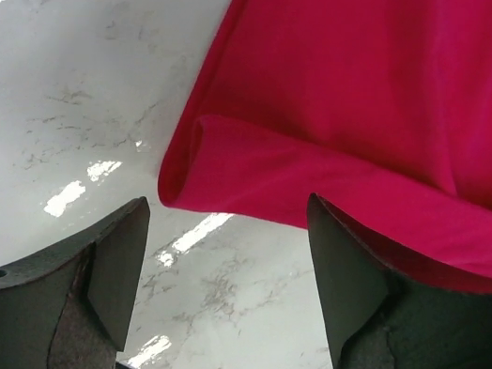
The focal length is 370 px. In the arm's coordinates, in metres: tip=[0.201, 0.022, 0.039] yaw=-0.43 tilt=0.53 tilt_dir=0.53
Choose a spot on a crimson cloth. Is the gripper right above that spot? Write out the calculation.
Crimson cloth: pixel (361, 79)
Spot straight below the gripper: (210, 181)
Error right in the picture ≈ 0.081 m
Error up in the picture ≈ 0.038 m
Picture right, in the arm's axes = (cos(yaw), sin(yaw)) = (cos(-0.43), sin(-0.43)) = (0.909, -0.417)
Picture up, in the arm's axes = (-sin(yaw), cos(yaw)) = (0.417, 0.909)
Move = error right × picture right + error up × picture up = 0.081 × (0.909, -0.417) + 0.038 × (0.417, 0.909) = (0.089, 0.001) m
Goal = tip + move = (0.201, 0.022) + (0.089, 0.001) = (0.290, 0.023) m
Length of the move = √(0.089² + 0.001²) = 0.089 m
Lined up (within 0.02 m)? 0.089 ≥ 0.02, so no
